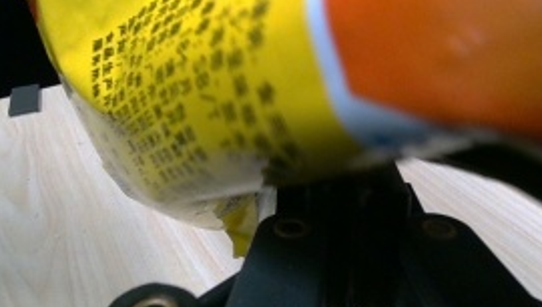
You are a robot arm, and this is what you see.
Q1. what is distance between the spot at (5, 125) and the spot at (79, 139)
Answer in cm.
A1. 6.7 cm.

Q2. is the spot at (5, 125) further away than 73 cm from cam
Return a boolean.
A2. False

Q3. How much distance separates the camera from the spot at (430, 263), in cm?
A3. 6.3 cm.

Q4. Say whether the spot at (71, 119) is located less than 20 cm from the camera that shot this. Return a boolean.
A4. False

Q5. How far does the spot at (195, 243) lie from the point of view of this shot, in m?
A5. 0.237 m.

